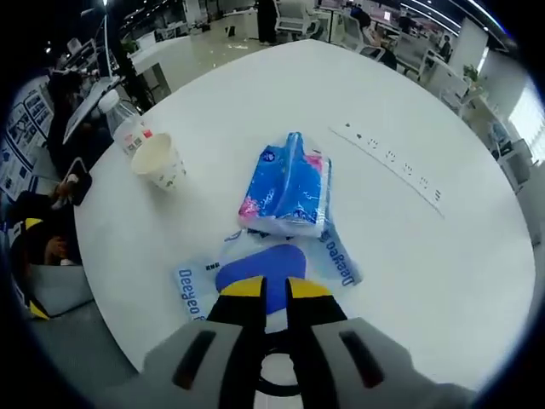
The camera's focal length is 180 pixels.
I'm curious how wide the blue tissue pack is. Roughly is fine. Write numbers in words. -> one hundred six millimetres
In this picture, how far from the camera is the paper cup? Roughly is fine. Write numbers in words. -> one hundred ninety-five millimetres
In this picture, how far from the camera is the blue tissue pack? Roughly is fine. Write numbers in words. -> two hundred three millimetres
